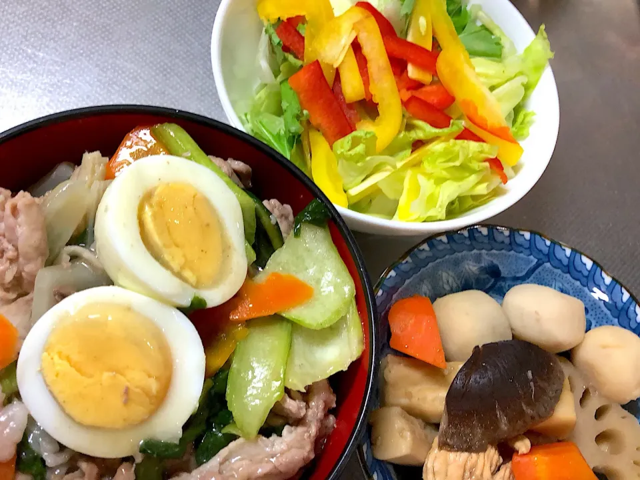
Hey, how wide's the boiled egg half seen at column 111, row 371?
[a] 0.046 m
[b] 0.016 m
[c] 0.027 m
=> a
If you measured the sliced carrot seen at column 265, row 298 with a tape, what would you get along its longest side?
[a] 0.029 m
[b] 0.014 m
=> a
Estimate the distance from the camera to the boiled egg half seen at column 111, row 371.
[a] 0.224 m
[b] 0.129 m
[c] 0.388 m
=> a
